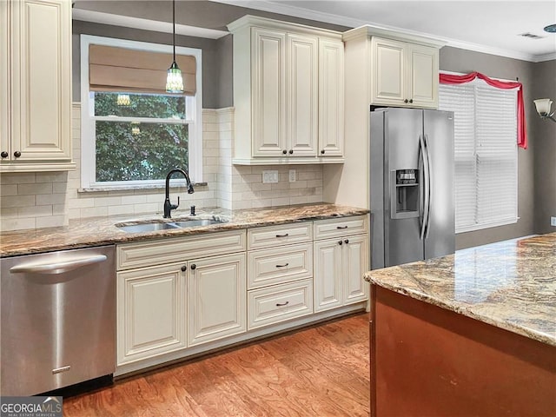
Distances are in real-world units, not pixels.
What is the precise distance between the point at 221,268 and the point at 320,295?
95 cm

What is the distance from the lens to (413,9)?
13.9 ft

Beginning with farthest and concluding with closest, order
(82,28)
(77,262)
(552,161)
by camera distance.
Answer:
(552,161)
(82,28)
(77,262)

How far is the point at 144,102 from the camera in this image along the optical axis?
12.4 feet

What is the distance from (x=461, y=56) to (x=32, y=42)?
15.2ft

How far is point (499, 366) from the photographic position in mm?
1436

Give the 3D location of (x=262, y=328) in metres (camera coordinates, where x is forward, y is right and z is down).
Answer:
(3.48, -0.11, 0.88)

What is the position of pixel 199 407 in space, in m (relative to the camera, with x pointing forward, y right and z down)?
(2.58, -0.43, 1.08)

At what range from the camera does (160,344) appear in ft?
9.68

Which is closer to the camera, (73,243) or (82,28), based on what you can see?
(73,243)

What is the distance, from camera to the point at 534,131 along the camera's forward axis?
6.41 metres

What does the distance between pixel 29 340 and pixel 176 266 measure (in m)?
0.89

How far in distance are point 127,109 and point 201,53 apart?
787 mm

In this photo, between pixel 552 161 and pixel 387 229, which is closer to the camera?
pixel 387 229

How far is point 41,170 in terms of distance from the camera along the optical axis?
9.12 feet

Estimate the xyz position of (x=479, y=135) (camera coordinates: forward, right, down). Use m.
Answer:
(5.82, 2.46, -0.90)

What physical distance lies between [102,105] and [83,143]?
335 millimetres

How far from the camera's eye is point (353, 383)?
2818 millimetres

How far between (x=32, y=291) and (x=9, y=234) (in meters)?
0.59

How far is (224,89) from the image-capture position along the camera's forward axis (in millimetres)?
3988

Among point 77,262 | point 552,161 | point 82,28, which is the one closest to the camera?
point 77,262

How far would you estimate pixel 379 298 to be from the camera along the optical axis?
1868 mm
